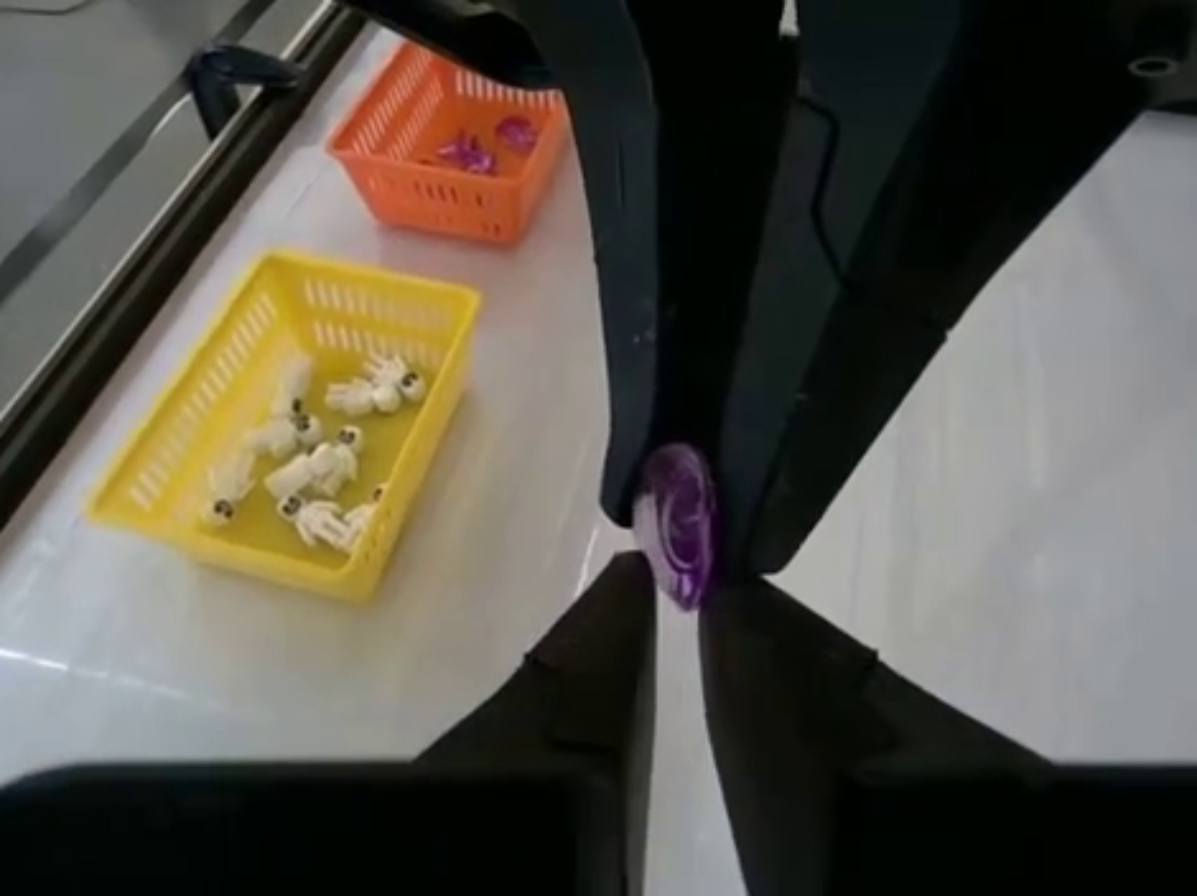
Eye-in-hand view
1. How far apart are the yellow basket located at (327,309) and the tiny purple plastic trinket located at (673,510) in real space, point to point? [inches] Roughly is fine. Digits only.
14
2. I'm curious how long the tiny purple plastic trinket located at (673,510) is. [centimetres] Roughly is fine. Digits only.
2
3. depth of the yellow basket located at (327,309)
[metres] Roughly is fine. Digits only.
0.41
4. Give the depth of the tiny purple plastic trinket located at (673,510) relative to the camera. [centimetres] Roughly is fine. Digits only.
10
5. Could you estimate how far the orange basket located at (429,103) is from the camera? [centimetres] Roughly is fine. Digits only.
53
